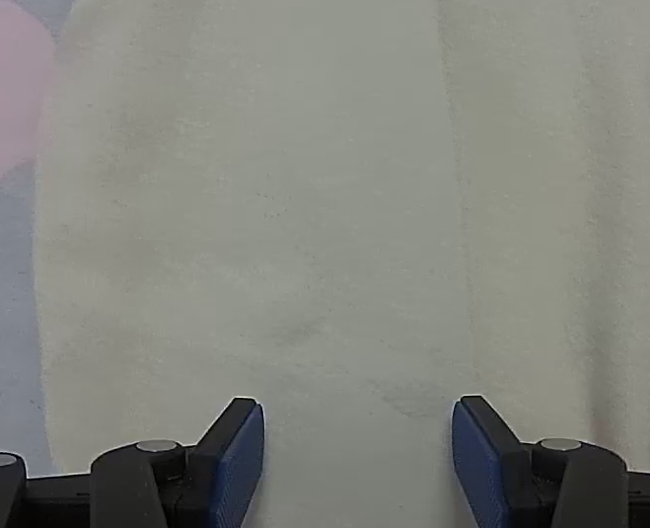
Depth reading at the spot at 555,114 (centimetres)? Answer: approximately 20 cm
Depth reading at the spot at 356,344 (centimetres)? Answer: approximately 18 cm
Depth reading at the spot at 614,441 (centimetres)? Answer: approximately 17 cm
Depth reading at the spot at 288,282 (centimetres)? Answer: approximately 18 cm
Depth reading at the spot at 113,411 (centimetres)? Answer: approximately 17 cm
Depth reading at the spot at 135,213 (centimetres)? Answer: approximately 19 cm
How far away does the spot at 519,506 sit from the point where this was shot (centimetres)? Answer: approximately 10 cm
Please determine how far apart the spot at 288,282 and the spot at 614,441 are. [centimetres] Answer: approximately 9 cm
